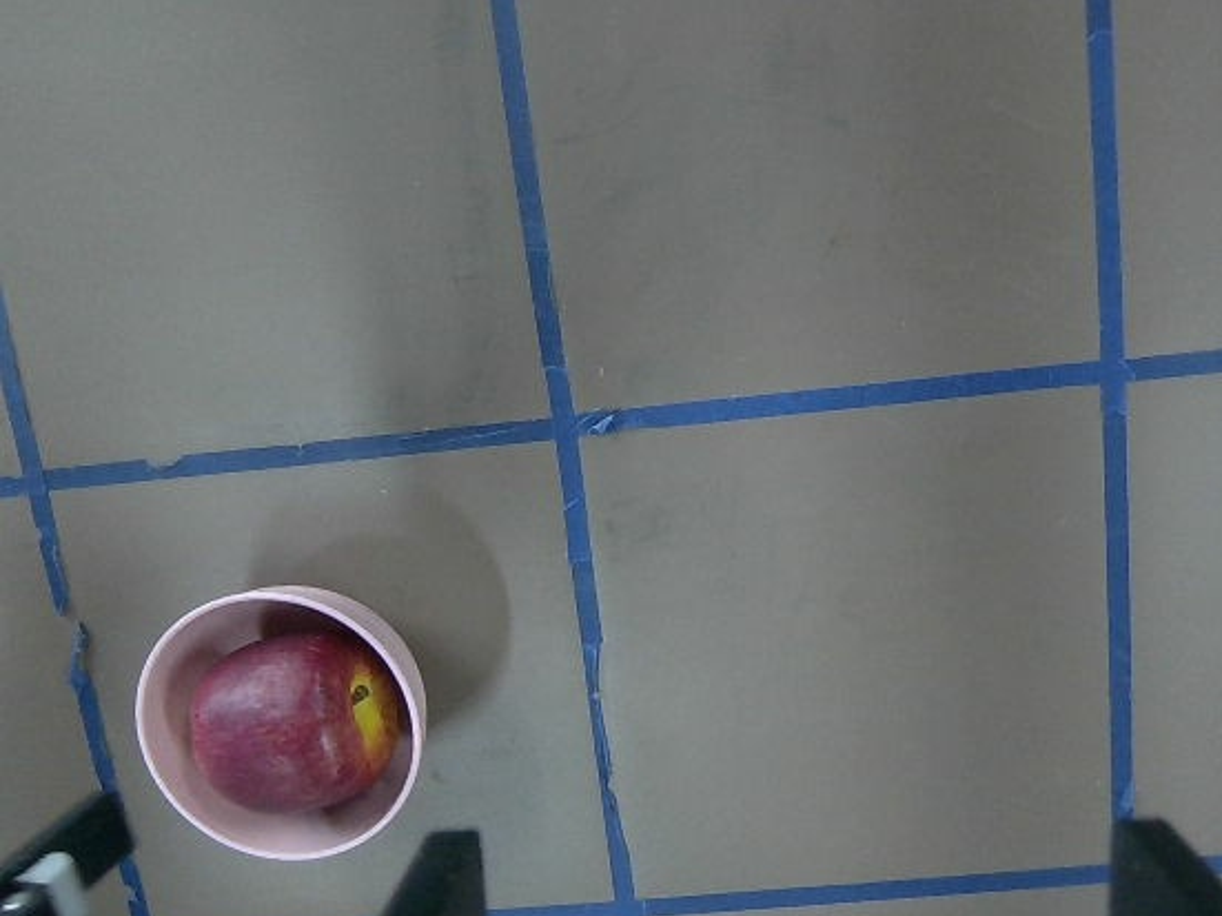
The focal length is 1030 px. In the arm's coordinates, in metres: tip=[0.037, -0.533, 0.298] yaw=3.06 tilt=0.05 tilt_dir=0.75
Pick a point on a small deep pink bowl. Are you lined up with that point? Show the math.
Small deep pink bowl: pixel (233, 619)
Going straight down, the gripper lands at: (769, 513)
Gap right in the picture: about -0.227 m
Gap up in the picture: about -0.036 m
Picture right, in the arm's axes = (cos(yaw), sin(yaw)) = (cos(3.06), sin(3.06)) = (-0.997, 0.082)
Picture up, in the arm's axes = (-sin(yaw), cos(yaw)) = (-0.082, -0.997)
Move = gap right * picture right + gap up * picture up = -0.227 * (-0.997, 0.082) + (-0.036) * (-0.082, -0.997) = (0.229, 0.017) m
Goal = tip + move = (0.037, -0.533) + (0.229, 0.017) = (0.266, -0.516) m
Distance to move = sqrt(0.229^2 + 0.017^2) = 0.230 m
Lined up (within 0.02 m)? 0.230 >= 0.02, so no
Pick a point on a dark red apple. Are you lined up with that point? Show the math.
Dark red apple: pixel (298, 708)
Going straight down, the gripper lands at: (769, 513)
Gap right in the picture: about -0.190 m
Gap up in the picture: about -0.066 m
Picture right, in the arm's axes = (cos(yaw), sin(yaw)) = (cos(3.06), sin(3.06)) = (-0.997, 0.082)
Picture up, in the arm's axes = (-sin(yaw), cos(yaw)) = (-0.082, -0.997)
Move = gap right * picture right + gap up * picture up = -0.190 * (-0.997, 0.082) + (-0.066) * (-0.082, -0.997) = (0.195, 0.050) m
Goal = tip + move = (0.037, -0.533) + (0.195, 0.050) = (0.232, -0.483) m
Distance to move = sqrt(0.195^2 + 0.050^2) = 0.201 m
Lined up (within 0.02 m)? 0.201 >= 0.02, so no
